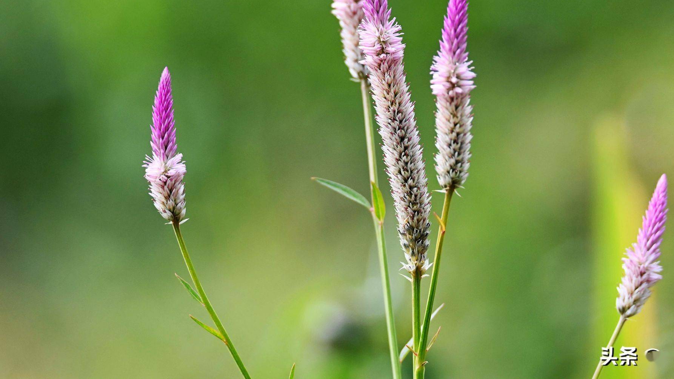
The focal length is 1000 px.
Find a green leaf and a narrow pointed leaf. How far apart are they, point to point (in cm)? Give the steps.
Green leaf: pixel (343, 191), depth ≈ 39.5 cm
Narrow pointed leaf: pixel (411, 340), depth ≈ 39.1 cm
Gap in the image plane ≈ 6.4 cm
Depth gap = 39.5 − 39.1 = 0.4 cm
Distance = √(gap in the image plane² + depth gap²) = √(6.4² + 0.4²) = 6.4 cm
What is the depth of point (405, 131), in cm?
36.7
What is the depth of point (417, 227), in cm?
36.8
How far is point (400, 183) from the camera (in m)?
0.366
